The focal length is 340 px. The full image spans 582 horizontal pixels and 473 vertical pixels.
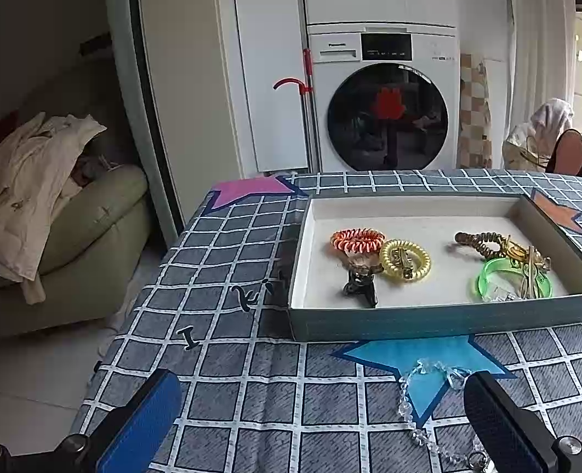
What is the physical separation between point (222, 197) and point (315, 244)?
0.766ft

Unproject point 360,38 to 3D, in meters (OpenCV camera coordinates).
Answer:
(0.243, -0.765, 1.114)

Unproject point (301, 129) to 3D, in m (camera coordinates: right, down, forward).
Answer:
(0.036, -0.441, 1.341)

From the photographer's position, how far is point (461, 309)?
0.726 ft

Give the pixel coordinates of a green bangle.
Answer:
[492,277]

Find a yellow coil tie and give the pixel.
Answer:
(406, 258)

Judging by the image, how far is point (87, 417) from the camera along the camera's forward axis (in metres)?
0.209

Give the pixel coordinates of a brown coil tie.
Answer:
[479, 241]

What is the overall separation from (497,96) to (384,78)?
580mm

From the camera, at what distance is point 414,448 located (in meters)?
0.167

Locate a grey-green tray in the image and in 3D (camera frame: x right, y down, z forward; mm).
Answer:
(449,325), at (121, 66, 232)

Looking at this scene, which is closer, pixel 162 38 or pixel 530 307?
pixel 530 307

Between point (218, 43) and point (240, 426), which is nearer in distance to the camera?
point (240, 426)

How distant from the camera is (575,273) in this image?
0.836ft

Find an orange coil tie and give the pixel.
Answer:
(357,239)

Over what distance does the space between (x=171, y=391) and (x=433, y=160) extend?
1.438 metres

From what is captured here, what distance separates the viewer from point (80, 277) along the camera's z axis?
905 mm

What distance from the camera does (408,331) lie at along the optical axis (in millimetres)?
239

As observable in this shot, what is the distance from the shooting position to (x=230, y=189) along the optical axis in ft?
1.884

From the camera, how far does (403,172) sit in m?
0.549

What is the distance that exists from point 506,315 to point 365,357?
11.8 centimetres

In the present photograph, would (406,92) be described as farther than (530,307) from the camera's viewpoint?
Yes

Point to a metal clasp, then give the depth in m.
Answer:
(478, 461), 0.146 m
